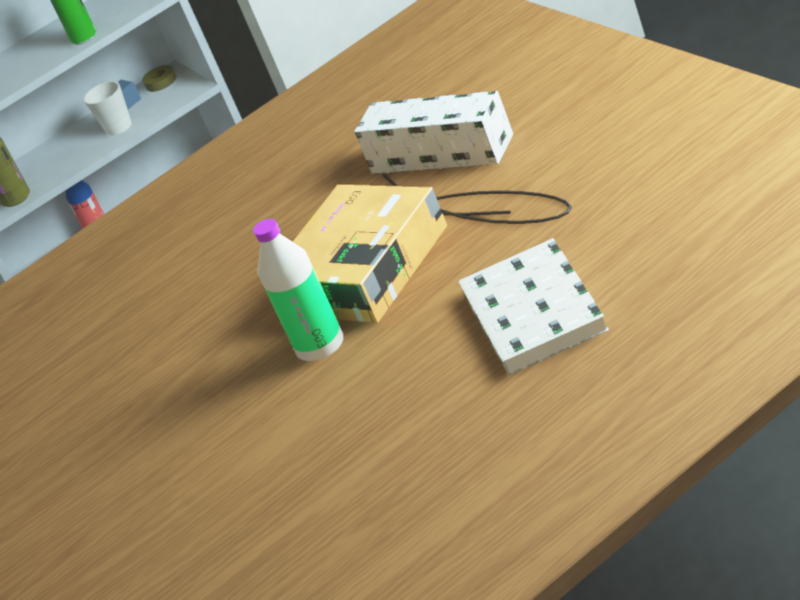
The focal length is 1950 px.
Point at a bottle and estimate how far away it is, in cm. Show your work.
Pixel: (296, 294)
Edges: (270, 300), (317, 278)
Span in pixels = sqrt((317 - 270)^2 + (300 - 278)^2) = 52 px
True span: about 6.5 cm
Depth = focal length * true span / span in pixels = 1950 * 6.5 / 52 = 243.8 cm
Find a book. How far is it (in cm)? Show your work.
Pixel: (532, 306)
Edges: (483, 328), (582, 283)
Span in pixels = sqrt((582 - 483)^2 + (328 - 283)^2) = 109 px
True span: about 13.2 cm
Depth = focal length * true span / span in pixels = 1950 * 13.2 / 109 = 236.1 cm
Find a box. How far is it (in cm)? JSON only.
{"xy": [370, 245], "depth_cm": 252.6}
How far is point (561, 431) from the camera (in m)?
2.215
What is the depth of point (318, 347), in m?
2.472
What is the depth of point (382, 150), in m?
2.758
